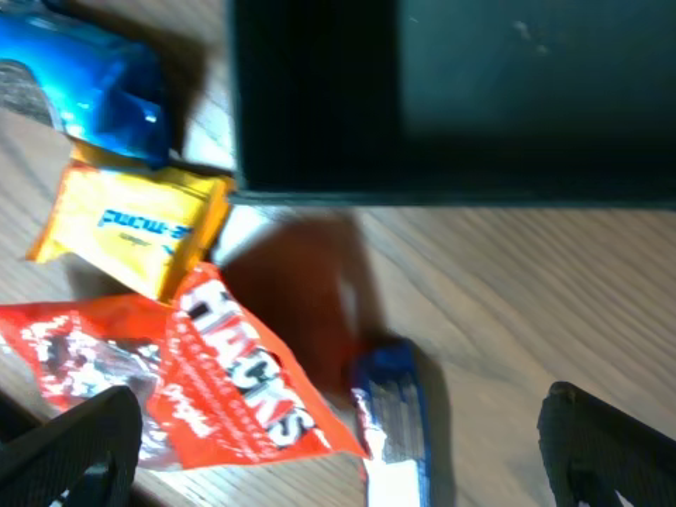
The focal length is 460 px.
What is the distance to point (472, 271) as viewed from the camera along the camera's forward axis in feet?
0.655

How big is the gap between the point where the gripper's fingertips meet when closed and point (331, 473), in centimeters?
17.2

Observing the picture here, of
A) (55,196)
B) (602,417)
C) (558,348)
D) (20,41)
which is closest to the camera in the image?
(602,417)

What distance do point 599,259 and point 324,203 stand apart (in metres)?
0.133

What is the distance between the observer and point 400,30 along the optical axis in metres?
0.177

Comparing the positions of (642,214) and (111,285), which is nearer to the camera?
(642,214)

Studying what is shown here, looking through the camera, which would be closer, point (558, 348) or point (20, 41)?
point (20, 41)

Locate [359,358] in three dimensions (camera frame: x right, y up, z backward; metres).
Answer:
(0.010, -0.049, -0.215)

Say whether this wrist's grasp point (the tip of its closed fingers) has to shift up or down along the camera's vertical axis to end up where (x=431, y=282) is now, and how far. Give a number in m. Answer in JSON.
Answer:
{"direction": "up", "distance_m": 0.022}

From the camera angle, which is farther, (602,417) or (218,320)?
(218,320)

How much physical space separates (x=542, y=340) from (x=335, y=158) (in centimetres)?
12.2

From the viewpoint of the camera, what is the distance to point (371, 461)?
205mm

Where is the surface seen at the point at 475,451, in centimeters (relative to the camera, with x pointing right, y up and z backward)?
(6.8, -9.8, -22.5)

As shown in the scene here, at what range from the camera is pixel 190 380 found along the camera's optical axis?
7.16 inches

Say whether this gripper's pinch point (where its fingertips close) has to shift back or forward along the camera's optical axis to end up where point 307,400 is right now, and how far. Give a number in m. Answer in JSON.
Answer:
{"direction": "forward", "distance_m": 0.100}

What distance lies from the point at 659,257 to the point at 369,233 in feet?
0.391

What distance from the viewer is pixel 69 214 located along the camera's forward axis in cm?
18.8

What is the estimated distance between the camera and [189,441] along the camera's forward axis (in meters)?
0.193

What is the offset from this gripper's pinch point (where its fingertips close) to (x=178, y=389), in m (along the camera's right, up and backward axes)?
(-0.063, -0.019, -0.086)

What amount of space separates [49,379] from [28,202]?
8.9cm

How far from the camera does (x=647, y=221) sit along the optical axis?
0.182m

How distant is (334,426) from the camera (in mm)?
198

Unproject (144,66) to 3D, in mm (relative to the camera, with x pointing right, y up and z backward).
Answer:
(-75, 72, -176)

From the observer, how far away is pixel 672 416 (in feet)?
0.667

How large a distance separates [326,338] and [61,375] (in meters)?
0.124

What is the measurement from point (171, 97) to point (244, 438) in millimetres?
154

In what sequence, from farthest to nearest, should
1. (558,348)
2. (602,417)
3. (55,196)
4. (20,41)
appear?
1. (55,196)
2. (558,348)
3. (20,41)
4. (602,417)
